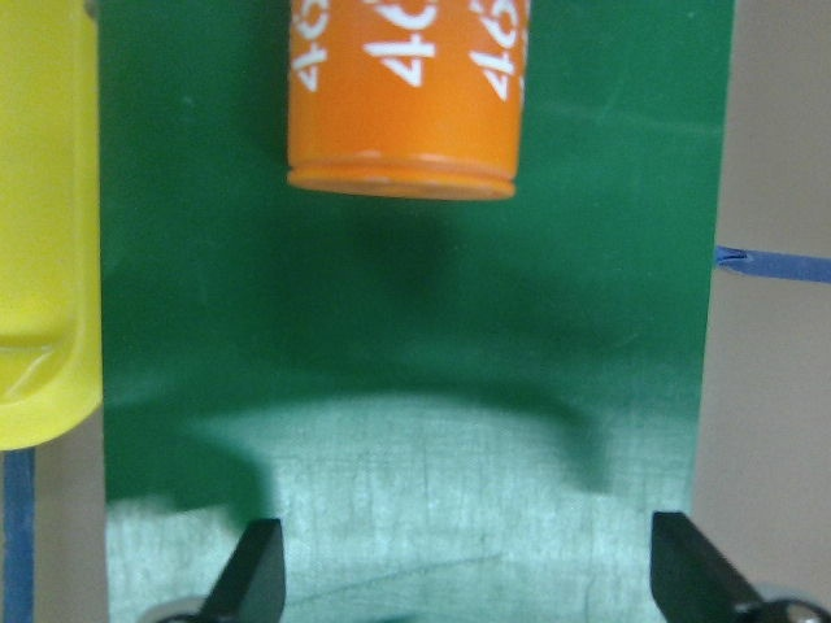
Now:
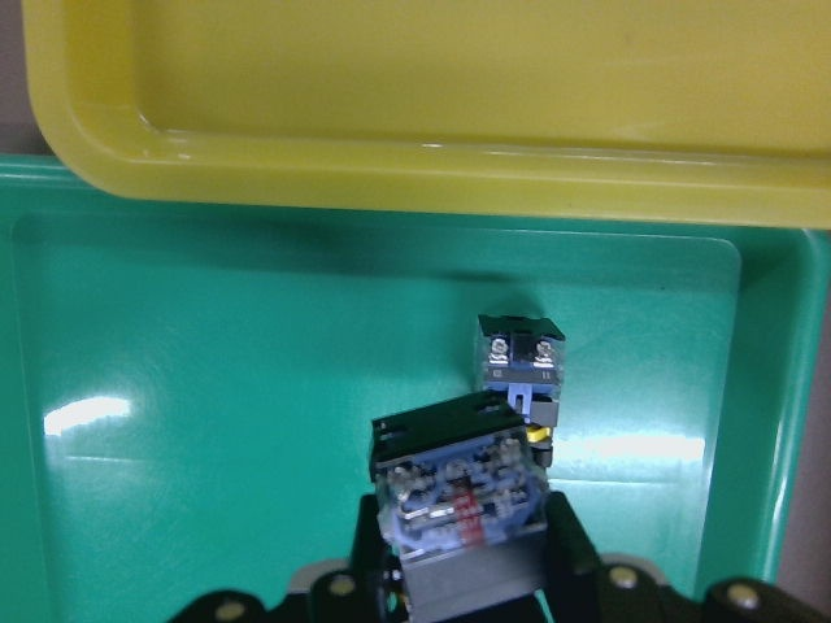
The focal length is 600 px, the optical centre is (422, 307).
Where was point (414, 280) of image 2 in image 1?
out of view
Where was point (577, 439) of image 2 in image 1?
out of view
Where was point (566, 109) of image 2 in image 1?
out of view
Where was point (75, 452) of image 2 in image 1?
out of view
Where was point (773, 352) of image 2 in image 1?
out of view
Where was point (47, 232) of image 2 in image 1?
out of view
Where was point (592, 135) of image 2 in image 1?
out of view
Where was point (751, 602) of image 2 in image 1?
on the gripper
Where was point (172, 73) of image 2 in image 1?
out of view
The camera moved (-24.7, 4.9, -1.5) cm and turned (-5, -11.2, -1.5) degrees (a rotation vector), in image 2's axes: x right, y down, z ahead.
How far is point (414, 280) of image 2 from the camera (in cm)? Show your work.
Match in image 1: out of view, so can't triangulate
Depth ≈ 24.2 cm
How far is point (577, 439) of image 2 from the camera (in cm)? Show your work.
Match in image 1: out of view, so can't triangulate
Depth ≈ 25.5 cm
